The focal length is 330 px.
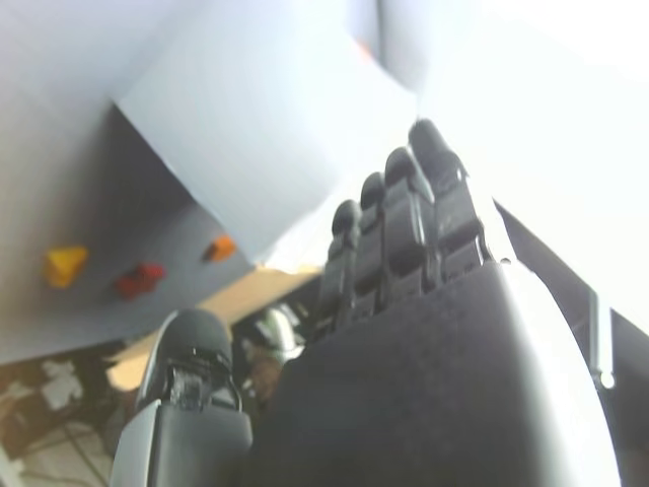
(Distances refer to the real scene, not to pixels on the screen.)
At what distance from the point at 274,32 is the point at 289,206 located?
122 mm

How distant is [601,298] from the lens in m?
0.487

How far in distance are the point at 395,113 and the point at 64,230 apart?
12.11 inches

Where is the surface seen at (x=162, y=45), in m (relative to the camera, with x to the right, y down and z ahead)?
(-0.130, -0.151, 0.233)

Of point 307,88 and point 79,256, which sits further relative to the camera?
point 79,256

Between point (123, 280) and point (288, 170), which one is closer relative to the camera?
point (288, 170)

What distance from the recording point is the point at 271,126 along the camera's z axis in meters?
0.217

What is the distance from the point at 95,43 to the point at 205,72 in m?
0.065

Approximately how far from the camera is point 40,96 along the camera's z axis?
0.667 feet

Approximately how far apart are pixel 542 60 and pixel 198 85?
300 mm

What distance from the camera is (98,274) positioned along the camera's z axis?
382mm

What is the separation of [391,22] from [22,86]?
348 millimetres

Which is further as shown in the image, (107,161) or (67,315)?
(67,315)

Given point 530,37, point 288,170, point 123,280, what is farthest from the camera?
point 123,280

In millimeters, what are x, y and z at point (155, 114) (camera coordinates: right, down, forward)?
(-134, -101, 232)

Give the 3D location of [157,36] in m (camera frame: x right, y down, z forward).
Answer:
(-0.131, -0.154, 0.227)

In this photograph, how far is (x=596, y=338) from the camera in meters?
0.476

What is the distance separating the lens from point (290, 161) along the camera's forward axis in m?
0.213

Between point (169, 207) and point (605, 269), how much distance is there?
0.586 metres

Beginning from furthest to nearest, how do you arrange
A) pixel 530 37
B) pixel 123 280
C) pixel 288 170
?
pixel 123 280 > pixel 530 37 > pixel 288 170

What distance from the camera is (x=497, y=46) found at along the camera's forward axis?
0.322 metres

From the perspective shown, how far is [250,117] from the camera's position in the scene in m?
0.220

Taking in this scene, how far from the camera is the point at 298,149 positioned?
0.213m
